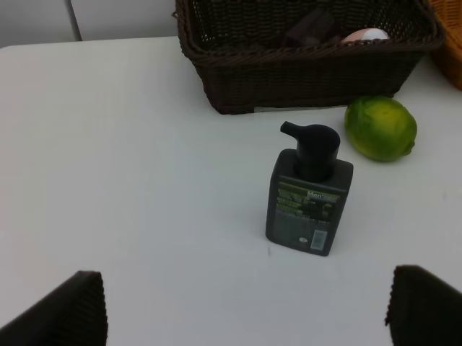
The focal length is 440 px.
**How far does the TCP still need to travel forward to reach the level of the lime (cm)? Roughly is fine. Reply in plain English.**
Still 34 cm.

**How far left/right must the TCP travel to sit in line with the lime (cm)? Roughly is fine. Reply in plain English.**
For the lime: 15 cm right.

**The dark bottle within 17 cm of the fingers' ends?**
no

